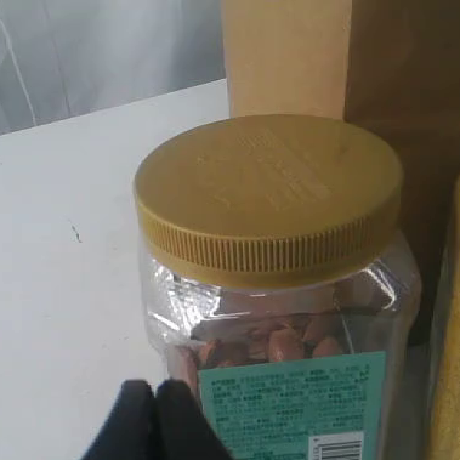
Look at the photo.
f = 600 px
To reach the brown paper bag at (x=318, y=55), the hand has to go right.
For the fingertips to be even with the brown paper bag at (x=318, y=55), the arm must advance 166 mm.
